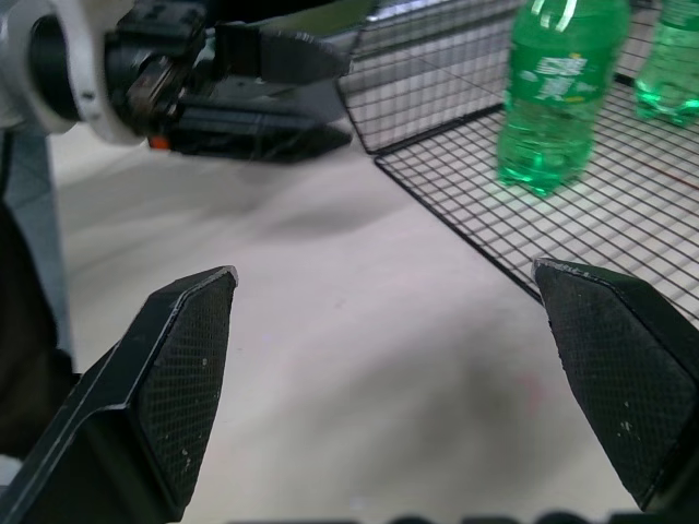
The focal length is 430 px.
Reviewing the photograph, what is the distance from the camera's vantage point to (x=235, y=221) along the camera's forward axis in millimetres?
308

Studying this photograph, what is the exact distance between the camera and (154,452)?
2.44 inches

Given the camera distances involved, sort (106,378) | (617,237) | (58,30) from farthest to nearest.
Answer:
(617,237) → (58,30) → (106,378)

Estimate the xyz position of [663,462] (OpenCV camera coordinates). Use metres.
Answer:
(0.047, 0.030, 0.063)

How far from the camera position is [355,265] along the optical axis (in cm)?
26.5

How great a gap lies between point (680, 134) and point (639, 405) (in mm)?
354

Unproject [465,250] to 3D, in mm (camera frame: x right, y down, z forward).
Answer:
(76, -7, 268)

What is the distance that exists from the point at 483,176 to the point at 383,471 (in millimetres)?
223

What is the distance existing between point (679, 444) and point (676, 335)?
0.016 meters

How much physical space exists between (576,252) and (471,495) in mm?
160

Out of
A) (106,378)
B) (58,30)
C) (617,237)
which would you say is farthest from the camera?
(617,237)

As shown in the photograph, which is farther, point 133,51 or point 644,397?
point 133,51

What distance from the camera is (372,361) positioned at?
8.53 inches

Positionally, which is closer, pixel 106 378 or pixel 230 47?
pixel 106 378

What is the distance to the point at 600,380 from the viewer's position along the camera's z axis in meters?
0.078

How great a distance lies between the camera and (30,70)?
7.55 inches

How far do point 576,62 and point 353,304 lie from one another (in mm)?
181

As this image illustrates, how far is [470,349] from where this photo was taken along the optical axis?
8.56 inches

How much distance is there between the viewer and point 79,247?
31.0 centimetres

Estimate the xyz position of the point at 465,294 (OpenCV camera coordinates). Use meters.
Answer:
(0.069, 0.019, 0.244)

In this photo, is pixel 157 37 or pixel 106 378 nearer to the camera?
pixel 106 378

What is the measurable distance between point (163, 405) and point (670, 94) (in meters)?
0.401

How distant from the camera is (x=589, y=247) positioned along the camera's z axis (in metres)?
0.260
